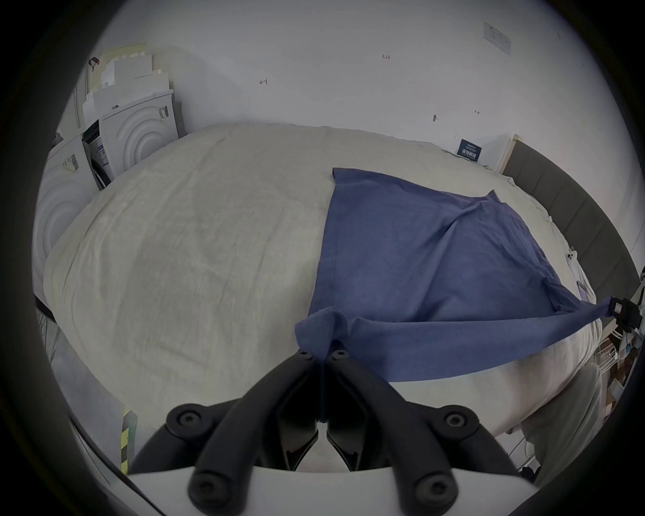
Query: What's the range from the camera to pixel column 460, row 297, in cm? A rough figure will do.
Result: 20cm
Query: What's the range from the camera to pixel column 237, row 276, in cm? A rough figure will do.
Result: 21cm
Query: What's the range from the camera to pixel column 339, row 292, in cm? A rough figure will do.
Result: 21cm
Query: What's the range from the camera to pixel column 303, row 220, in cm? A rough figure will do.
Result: 28cm
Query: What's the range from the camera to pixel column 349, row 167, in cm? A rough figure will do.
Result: 43cm
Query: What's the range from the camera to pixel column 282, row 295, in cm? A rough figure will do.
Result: 20cm
